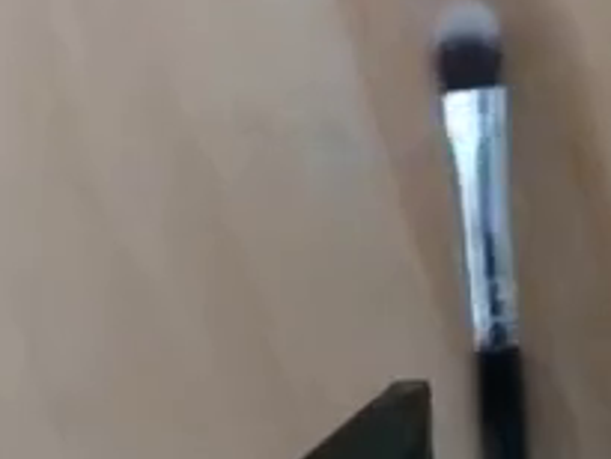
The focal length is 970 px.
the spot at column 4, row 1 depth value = 13.1 centimeters
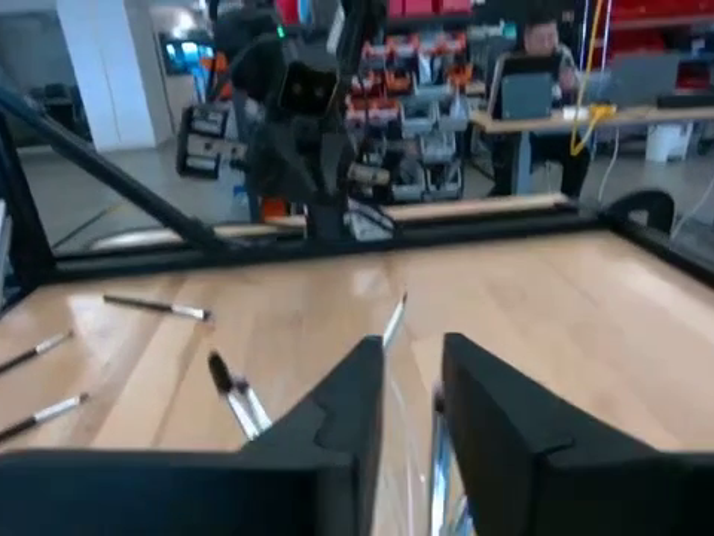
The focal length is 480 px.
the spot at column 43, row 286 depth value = 58.8 centimeters
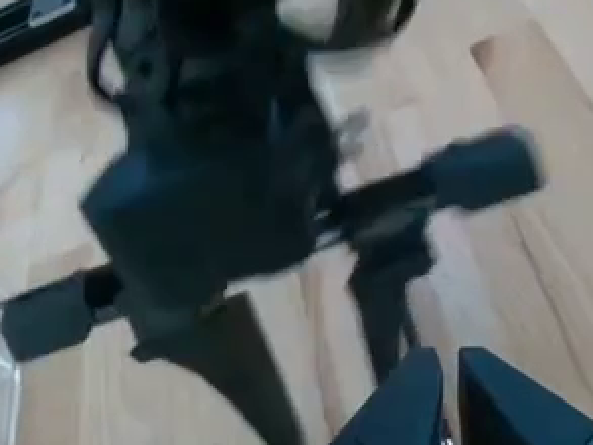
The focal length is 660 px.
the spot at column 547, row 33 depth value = 40.2 centimeters
